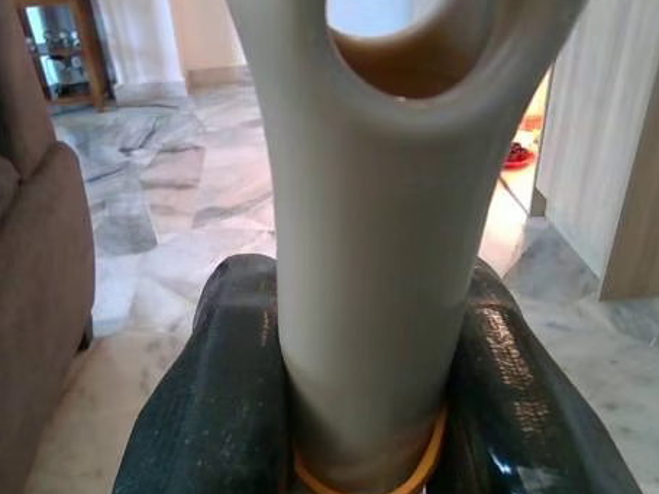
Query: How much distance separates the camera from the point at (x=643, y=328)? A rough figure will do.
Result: Depth: 1.3 m.
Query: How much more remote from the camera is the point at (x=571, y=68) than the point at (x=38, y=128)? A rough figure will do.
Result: It's 0.4 m deeper.
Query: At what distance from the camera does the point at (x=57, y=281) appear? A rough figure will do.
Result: 1.0 m from the camera.
